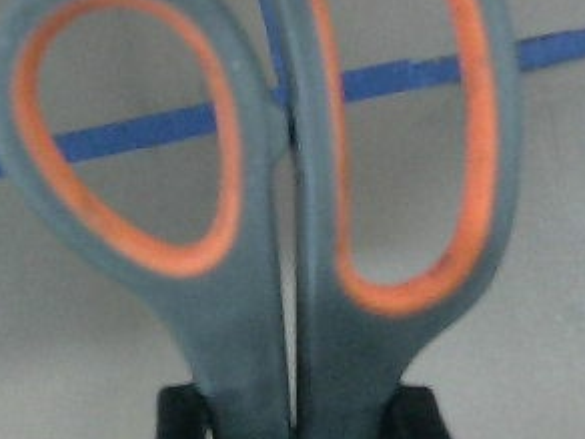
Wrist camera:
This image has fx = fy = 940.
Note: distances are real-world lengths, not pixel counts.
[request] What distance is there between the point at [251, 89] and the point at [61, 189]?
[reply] 3.3cm
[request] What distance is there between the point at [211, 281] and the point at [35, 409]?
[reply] 19.0cm
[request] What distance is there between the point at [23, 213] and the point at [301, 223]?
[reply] 17.8cm
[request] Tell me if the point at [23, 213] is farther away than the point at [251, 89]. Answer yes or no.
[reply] Yes
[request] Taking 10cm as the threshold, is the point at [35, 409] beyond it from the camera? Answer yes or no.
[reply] Yes
